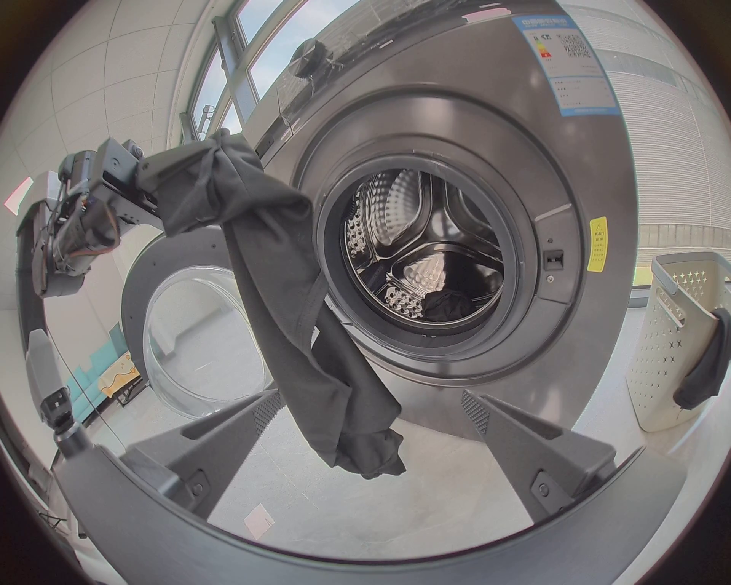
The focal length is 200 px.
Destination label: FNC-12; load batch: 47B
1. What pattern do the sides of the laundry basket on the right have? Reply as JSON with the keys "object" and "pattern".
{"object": "laundry basket", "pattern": "small cut-out holes"}
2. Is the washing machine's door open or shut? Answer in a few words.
It is open.
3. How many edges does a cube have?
A cube has twelve edges.
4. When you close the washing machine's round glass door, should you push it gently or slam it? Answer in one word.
Gently
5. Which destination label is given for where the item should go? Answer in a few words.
FNC-12
6. How far off is the drum at 414,244 from whoever took this picture?
55.5 centimetres
